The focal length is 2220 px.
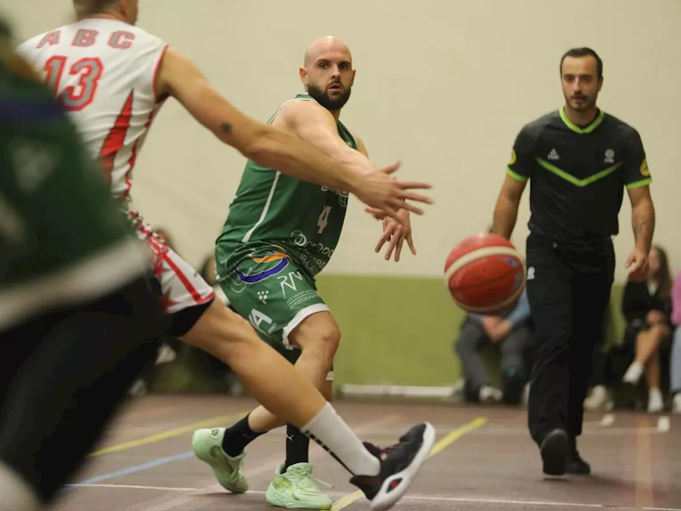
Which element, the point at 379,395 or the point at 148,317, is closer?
the point at 148,317

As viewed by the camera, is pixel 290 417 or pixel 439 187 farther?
pixel 439 187

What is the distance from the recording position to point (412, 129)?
25.0 meters

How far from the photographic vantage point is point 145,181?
2606 cm

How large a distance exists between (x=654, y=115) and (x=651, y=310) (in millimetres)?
2697

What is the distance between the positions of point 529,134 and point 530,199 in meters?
0.46

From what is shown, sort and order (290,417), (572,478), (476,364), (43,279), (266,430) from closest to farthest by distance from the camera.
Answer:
(43,279)
(290,417)
(266,430)
(572,478)
(476,364)

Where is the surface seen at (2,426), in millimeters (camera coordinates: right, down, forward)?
(-632, 320, 4155)

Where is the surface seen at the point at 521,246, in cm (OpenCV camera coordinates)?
(195, -10, 2396)

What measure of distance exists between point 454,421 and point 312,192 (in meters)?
9.56

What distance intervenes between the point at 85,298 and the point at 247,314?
5.52 metres

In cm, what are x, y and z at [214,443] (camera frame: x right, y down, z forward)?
(-59, 88, 1040)

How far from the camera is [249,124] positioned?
20.6 ft

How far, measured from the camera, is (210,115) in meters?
6.21

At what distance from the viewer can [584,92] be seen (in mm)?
12359

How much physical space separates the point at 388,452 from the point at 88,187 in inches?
139

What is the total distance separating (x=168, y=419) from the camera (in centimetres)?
1888

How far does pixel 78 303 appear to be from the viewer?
14.2 ft

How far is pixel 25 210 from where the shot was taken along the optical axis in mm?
4101

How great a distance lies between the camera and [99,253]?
4.31 m

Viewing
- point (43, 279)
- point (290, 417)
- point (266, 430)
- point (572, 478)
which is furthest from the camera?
point (572, 478)

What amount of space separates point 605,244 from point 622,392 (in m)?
10.7

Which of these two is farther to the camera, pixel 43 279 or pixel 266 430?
pixel 266 430
